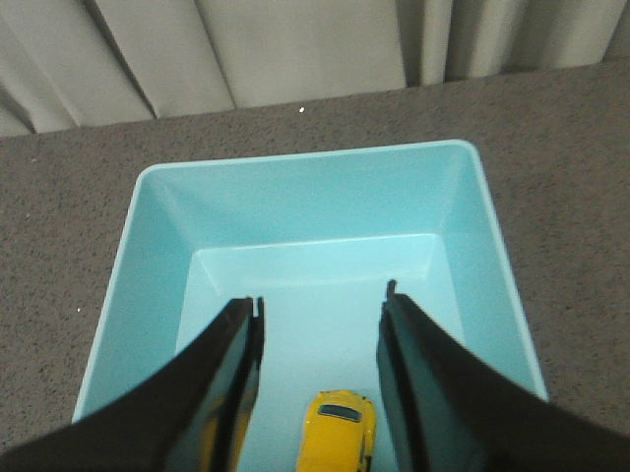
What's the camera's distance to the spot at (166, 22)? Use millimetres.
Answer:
Around 436 mm.
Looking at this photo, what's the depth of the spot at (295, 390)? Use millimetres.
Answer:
Around 349 mm.
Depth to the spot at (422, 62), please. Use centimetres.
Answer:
Around 51.7 cm.
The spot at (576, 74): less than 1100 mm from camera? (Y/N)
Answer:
Y.
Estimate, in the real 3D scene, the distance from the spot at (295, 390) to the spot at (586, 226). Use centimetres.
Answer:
Around 27.8 cm.
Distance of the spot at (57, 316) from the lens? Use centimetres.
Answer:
Around 40.3 cm.
